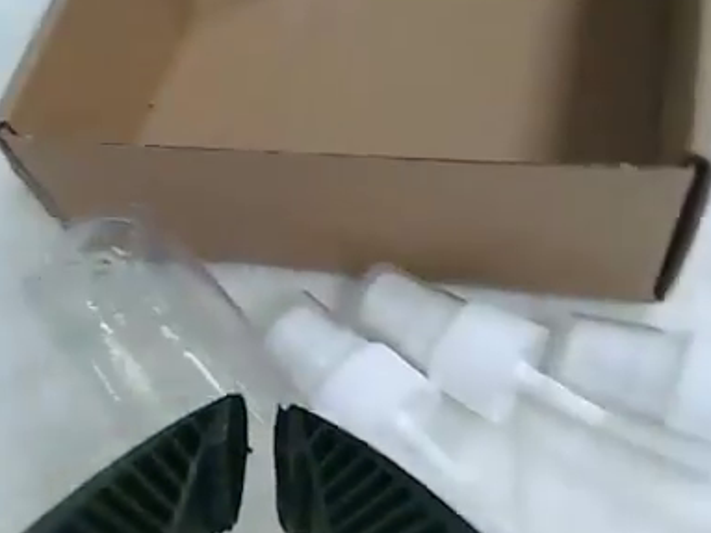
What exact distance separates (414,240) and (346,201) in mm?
25

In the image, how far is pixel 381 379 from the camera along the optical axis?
0.23m

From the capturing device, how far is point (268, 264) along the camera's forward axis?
279mm

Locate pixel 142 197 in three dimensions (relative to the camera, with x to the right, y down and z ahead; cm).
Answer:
(-6.7, -2.2, 25.9)

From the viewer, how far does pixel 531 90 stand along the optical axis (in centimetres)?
31.1

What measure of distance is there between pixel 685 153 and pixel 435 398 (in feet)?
0.29

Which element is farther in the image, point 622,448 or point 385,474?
point 622,448

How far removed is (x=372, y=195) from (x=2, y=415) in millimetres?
137

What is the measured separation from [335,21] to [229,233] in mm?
118

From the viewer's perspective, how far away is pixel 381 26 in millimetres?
336

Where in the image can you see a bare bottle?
[140, 327]

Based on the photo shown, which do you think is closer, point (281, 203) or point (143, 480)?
point (143, 480)

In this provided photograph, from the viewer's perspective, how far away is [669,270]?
0.23 metres

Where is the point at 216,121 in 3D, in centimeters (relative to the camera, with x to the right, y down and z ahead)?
(-5.3, -5.5, 32.0)

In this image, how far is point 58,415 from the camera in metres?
0.26

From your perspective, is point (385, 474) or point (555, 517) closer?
point (385, 474)

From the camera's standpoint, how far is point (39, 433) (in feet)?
0.83

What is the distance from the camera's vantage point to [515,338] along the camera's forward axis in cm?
23.5
